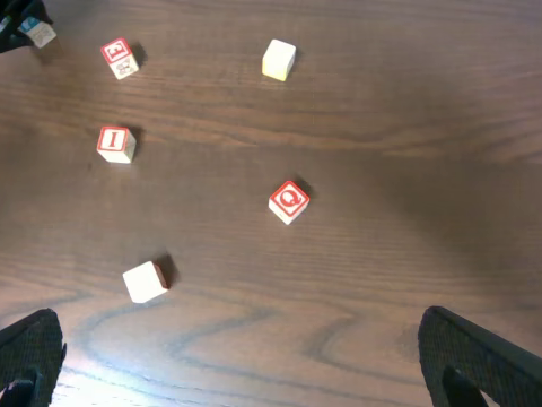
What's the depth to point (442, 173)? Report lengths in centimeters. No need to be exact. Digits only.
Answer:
42
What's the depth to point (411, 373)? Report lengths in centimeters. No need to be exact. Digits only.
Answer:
36
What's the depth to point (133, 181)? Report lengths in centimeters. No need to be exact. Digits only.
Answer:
41
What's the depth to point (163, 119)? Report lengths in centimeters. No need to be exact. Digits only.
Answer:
43
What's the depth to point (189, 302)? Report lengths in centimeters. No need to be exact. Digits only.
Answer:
37
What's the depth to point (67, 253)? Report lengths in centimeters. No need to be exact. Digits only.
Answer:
38
